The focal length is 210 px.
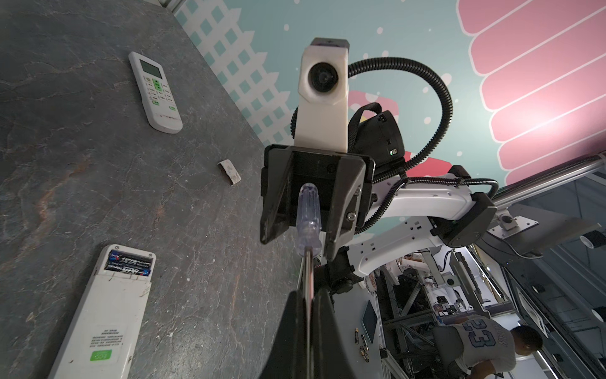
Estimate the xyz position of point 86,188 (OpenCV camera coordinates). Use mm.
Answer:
(-267, 6, 255)

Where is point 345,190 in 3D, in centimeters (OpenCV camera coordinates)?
(2.6, 0.5, 14.2)

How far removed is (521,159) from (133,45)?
1.055 meters

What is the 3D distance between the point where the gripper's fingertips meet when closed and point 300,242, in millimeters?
34

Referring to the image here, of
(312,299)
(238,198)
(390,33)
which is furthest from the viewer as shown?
(390,33)

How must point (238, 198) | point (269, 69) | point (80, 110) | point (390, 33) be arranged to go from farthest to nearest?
1. point (269, 69)
2. point (390, 33)
3. point (238, 198)
4. point (80, 110)

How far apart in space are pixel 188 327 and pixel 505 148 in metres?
0.902

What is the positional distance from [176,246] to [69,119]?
0.202 meters

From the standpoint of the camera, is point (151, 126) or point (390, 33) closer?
point (151, 126)

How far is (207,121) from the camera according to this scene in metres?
0.507

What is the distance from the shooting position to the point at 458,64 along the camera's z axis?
57.9 centimetres

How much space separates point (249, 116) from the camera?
2.367 feet

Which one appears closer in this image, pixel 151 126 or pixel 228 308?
pixel 228 308

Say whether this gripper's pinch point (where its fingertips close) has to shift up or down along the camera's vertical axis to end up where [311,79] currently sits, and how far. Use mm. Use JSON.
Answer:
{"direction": "up", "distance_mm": 124}

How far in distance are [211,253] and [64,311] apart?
17.4cm

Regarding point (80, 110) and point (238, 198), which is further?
point (238, 198)

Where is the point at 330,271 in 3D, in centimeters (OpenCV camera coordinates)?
(5.7, 19.9, 51.2)

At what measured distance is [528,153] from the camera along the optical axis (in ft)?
2.132

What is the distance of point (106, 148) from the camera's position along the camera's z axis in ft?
0.956

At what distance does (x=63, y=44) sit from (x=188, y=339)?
1.388 ft

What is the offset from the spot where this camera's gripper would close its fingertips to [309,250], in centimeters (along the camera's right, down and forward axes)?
(0.2, -1.5, 2.5)

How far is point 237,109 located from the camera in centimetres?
65.5

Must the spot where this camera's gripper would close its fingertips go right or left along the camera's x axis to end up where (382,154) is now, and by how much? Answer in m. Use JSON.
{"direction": "right", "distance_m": 0.091}

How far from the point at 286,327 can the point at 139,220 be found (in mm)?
313

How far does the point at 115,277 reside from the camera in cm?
23.0

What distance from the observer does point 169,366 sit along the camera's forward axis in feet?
0.823

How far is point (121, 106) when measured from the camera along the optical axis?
337 millimetres
